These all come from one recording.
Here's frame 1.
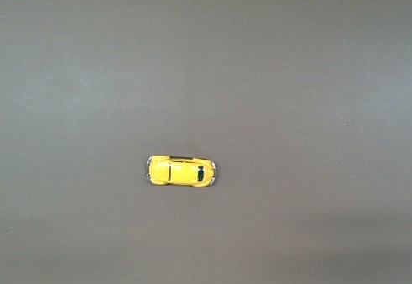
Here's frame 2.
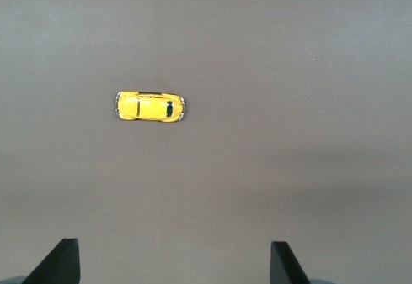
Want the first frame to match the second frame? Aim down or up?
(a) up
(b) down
(b)
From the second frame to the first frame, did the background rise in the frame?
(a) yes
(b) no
(b)
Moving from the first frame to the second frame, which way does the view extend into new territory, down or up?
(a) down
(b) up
(a)
